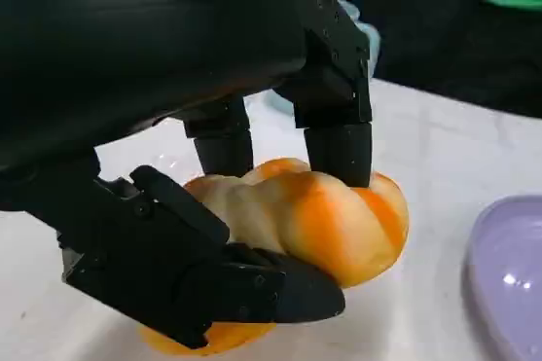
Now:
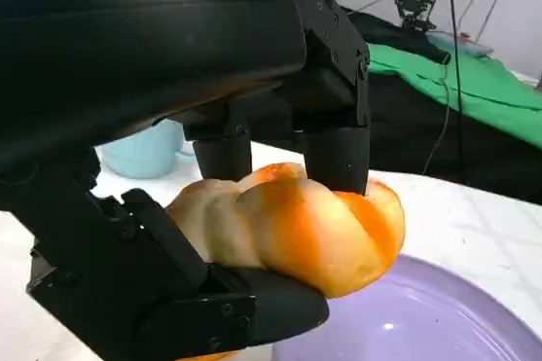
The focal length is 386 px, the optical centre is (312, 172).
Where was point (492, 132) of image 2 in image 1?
out of view
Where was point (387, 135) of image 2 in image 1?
[534, 82]
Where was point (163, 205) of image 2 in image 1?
hidden
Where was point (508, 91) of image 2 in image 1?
out of view
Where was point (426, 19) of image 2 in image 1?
out of view
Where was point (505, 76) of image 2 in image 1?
out of view
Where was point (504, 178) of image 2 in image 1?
out of view
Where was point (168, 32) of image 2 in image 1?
on the gripper
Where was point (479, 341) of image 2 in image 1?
out of view
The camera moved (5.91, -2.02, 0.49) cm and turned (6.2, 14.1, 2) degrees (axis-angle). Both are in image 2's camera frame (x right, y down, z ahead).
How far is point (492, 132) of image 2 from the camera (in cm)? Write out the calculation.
Same point in image 1: out of view, so can't triangulate
Estimated depth ≈ 70.9 cm
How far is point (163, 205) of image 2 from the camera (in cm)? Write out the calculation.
Same point in image 1: hidden, so can't triangulate
Estimated depth ≈ 33.2 cm
